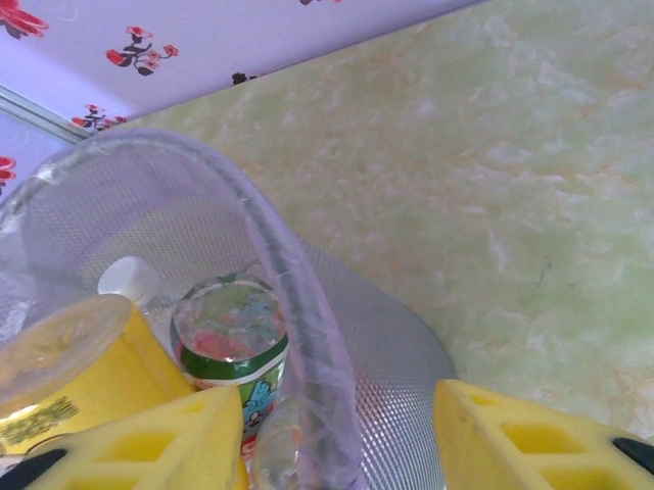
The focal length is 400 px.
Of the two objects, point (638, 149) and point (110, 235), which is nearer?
point (110, 235)

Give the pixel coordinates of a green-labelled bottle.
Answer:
(231, 333)

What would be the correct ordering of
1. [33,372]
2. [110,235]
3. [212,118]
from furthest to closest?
[212,118] → [110,235] → [33,372]

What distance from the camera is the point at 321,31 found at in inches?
20.01

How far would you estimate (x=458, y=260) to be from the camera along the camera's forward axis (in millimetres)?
366

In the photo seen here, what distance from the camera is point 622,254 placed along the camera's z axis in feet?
1.004

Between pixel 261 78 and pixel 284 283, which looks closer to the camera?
pixel 284 283

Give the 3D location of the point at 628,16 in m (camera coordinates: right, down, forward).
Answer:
(0.266, -0.204, 0.351)

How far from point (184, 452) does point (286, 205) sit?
0.429 metres

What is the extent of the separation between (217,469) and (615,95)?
0.413m

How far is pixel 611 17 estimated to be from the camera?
0.358m

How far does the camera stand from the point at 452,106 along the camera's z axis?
0.411 m

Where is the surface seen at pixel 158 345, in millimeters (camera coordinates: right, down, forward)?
(-73, 43, 170)

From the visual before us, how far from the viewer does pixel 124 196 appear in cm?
21.3

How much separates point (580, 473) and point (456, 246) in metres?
0.325

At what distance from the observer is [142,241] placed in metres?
0.242

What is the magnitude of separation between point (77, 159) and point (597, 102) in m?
0.396

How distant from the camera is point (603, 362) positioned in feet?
0.963
